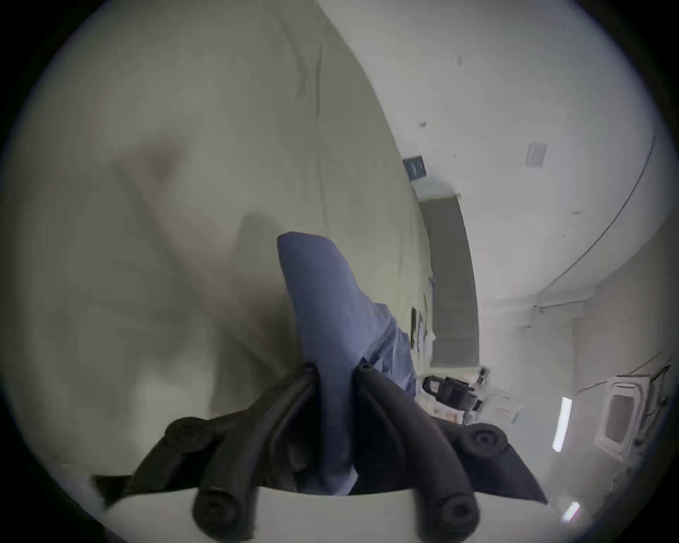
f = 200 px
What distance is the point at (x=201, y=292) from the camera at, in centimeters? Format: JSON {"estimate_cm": 9.1}
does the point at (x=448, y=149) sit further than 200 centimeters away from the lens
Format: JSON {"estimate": false}
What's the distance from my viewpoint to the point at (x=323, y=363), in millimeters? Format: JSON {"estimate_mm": 92}
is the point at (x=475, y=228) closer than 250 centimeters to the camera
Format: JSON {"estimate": true}
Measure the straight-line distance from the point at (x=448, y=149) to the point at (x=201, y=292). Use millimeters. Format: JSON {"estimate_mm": 1390}
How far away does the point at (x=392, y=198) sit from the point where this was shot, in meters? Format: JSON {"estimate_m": 0.519}
